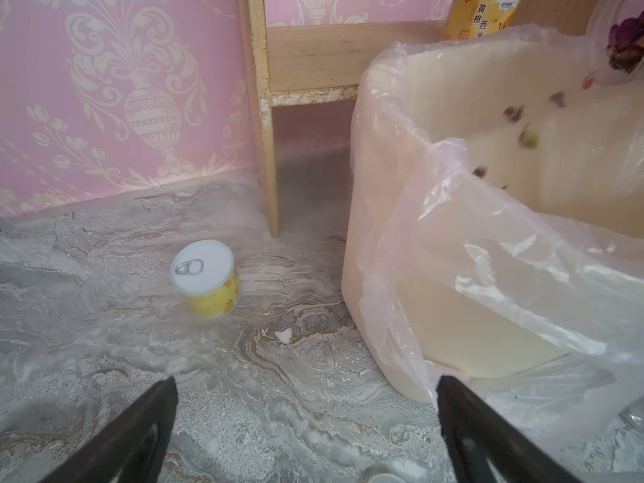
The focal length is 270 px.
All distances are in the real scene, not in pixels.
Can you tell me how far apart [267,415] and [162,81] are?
454mm

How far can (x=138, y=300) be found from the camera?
354 mm

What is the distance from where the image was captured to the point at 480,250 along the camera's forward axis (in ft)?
0.354

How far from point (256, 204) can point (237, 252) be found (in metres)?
0.100

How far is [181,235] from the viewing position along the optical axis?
42.3 centimetres

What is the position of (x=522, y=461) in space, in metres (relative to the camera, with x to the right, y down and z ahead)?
(0.045, 0.046, 0.064)

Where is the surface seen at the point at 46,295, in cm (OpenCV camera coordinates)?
(-37.4, 6.9, 34.8)

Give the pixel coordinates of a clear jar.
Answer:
(634, 41)

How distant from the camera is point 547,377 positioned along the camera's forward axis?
18.0 cm

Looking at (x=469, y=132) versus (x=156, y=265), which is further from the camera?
(x=156, y=265)

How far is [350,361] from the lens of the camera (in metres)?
0.333

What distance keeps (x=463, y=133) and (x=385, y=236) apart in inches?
7.67

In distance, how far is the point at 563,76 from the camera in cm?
23.2

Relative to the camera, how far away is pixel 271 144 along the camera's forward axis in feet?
1.012

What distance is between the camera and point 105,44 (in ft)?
1.120

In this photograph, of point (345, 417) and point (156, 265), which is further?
point (156, 265)

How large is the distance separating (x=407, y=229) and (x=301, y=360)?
24.9cm

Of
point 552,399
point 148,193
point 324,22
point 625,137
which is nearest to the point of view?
point 552,399
